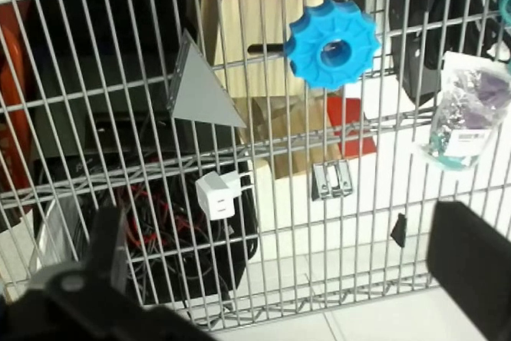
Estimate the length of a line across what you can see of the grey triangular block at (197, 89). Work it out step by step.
Physical size ≈ 5.1 cm
Opposite edges: (169, 107), (216, 78)
Size in the image = √((216 − 169)² + (107 − 78)²) = 55 px
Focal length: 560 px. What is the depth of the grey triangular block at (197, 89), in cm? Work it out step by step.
Depth = focal length × physical size ÷ size in the image = 560 × 5.1 ÷ 55 = 51.9 cm
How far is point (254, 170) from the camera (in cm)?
64.8
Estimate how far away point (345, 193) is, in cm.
65.4
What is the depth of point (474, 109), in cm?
60.0
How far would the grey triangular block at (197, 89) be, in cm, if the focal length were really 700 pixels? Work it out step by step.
Depth = focal length × physical size ÷ size in the image = 700 × 5.1 ÷ 55 = 64.9 cm
